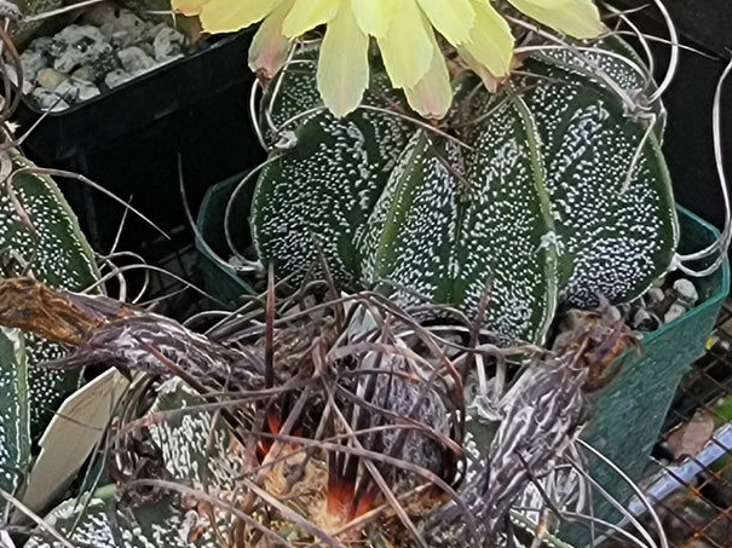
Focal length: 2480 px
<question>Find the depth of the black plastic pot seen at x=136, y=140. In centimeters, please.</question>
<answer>40.2</answer>
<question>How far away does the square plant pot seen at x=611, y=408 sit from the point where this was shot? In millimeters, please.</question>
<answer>362</answer>
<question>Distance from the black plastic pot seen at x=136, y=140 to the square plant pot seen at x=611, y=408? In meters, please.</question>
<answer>0.087</answer>
